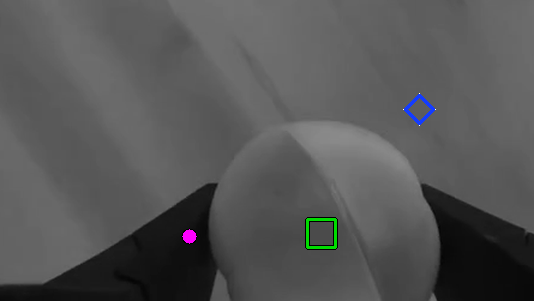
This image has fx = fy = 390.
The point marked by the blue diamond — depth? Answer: around 12 centimetres
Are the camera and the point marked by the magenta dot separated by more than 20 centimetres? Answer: no
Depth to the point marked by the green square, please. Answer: around 8 centimetres
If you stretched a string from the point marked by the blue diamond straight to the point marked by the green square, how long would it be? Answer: around 6 centimetres
